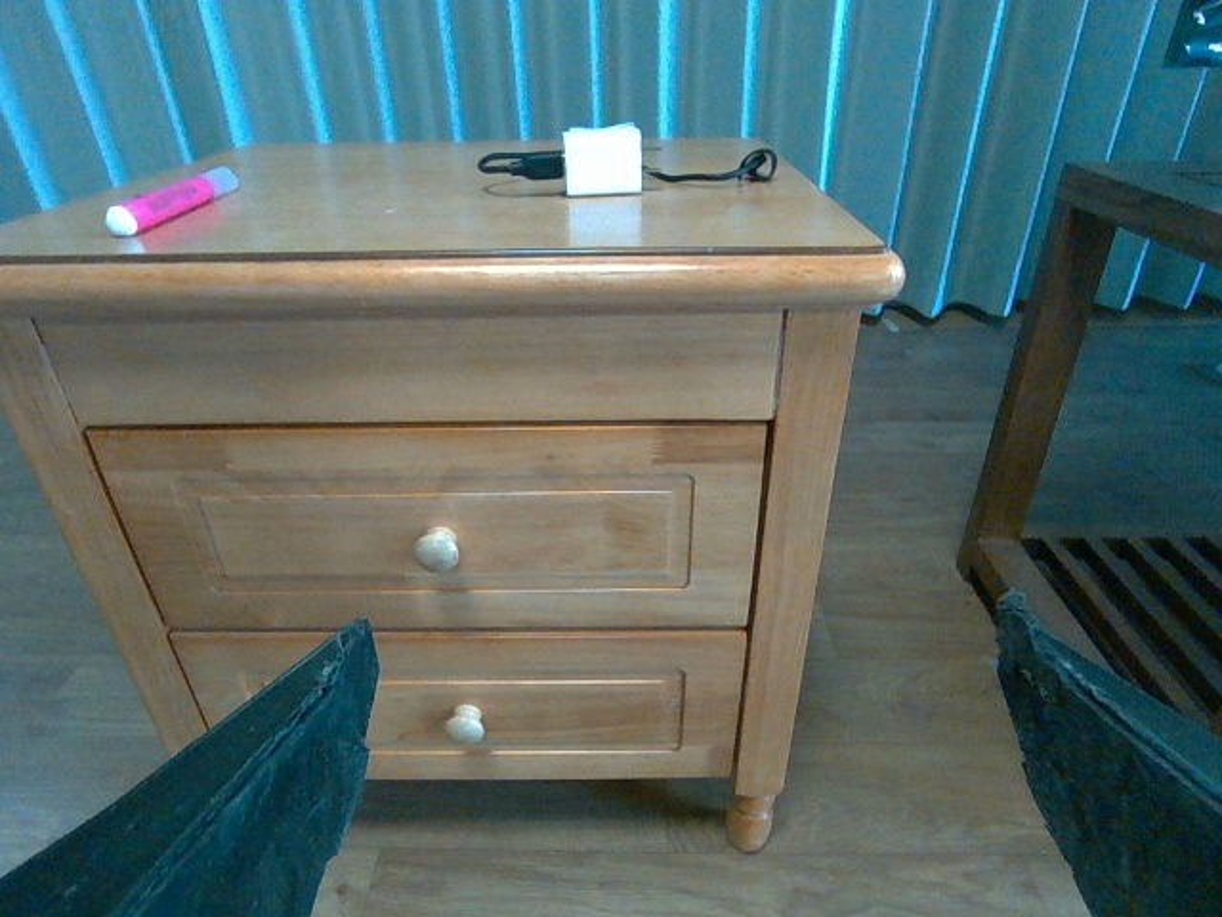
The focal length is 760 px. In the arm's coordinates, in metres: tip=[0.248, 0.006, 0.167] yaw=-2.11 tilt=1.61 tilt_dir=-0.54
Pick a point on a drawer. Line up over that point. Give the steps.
Drawer: pixel (575, 526)
Going straight down, the gripper lands: below the image
Offset right in the image ~ -0.034 m
Offset up in the image ~ 0.292 m
Image right, in the arm's axes = (cos(yaw), sin(yaw)) = (cos(-2.11), sin(-2.11)) = (-0.513, -0.858)
Image up, in the arm's axes = (-sin(yaw), cos(yaw)) = (0.858, -0.513)
Move = offset right * image right + offset up * image up = -0.034 * (-0.513, -0.858) + 0.292 * (0.858, -0.513) = (0.268, -0.121) m
Target = tip + move = (0.248, 0.006) + (0.268, -0.121) = (0.516, -0.115) m
Length of the move = sqrt(0.268**2 + (-0.121)**2) = 0.294 m
Lined up to begin with (within 0.02 m)? 0.294 >= 0.02, so no
